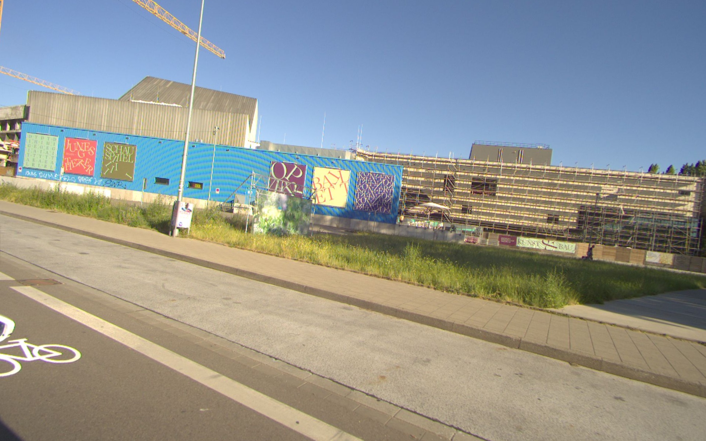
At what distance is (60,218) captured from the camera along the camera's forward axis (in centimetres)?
1499

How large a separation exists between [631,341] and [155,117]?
75211 millimetres

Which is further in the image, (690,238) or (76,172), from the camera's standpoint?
(690,238)

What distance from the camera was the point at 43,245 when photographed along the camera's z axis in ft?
30.6

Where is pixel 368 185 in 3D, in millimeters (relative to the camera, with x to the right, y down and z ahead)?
(1686, -5078, 42807)

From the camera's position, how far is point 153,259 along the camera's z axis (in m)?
9.14

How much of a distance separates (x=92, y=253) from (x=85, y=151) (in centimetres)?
4695

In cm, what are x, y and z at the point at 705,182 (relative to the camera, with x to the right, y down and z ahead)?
(7252, -952, 7496)

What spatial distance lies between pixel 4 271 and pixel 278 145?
4512cm

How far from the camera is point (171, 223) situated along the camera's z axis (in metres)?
13.2

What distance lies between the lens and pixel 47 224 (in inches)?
520

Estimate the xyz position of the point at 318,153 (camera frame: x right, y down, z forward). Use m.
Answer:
(-4.83, -10.07, 49.27)

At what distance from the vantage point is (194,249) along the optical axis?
10677 millimetres

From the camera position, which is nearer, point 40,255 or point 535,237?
point 40,255

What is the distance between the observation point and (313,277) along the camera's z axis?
8.42 metres

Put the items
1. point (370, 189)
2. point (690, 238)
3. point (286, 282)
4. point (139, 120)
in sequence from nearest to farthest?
point (286, 282) < point (370, 189) < point (139, 120) < point (690, 238)

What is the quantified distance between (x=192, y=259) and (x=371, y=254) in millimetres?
5177

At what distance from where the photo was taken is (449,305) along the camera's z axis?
23.1 ft

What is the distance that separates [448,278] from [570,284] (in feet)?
12.0

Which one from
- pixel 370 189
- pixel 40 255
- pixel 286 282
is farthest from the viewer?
pixel 370 189

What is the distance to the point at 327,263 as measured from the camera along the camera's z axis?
34.3 ft

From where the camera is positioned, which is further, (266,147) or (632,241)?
(632,241)

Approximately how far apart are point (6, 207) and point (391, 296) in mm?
20546
